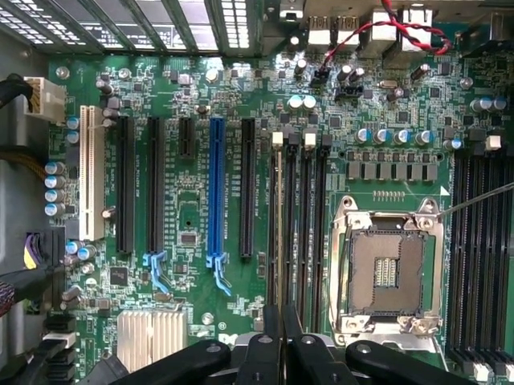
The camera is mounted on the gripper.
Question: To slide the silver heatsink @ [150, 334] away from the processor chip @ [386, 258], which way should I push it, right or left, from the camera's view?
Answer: left

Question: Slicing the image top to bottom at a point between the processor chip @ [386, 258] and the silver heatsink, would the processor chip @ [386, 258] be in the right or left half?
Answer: right

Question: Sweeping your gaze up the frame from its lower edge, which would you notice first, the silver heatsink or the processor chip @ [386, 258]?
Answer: the silver heatsink

